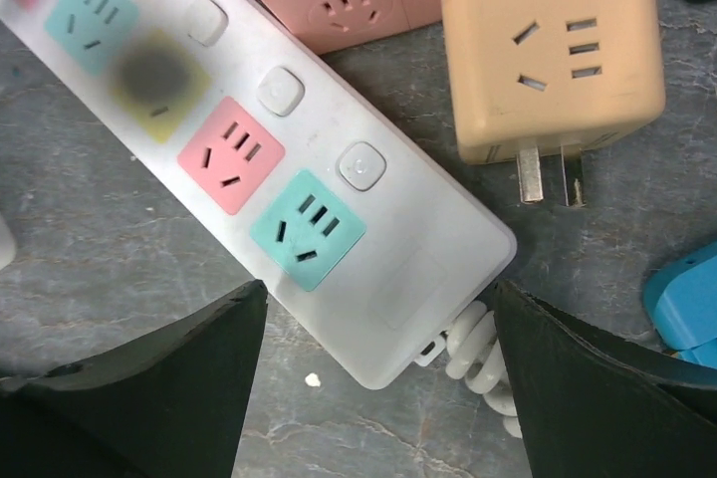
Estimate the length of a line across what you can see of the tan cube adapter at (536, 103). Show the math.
Physical size ~ 5.6 cm
Edge pixels: (452, 103), (664, 103)
Apparent size = 664 - 452 = 212 px
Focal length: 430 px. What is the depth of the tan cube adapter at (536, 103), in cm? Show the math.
Distance = focal length * physical size / apparent size = 430 * 5.6 / 212 = 11.4 cm
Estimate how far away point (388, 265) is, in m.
0.151
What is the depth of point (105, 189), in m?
0.210
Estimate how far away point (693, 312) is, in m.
0.149
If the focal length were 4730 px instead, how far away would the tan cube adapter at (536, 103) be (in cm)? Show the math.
Distance = focal length * physical size / apparent size = 4730 * 5.6 / 212 = 124.9 cm
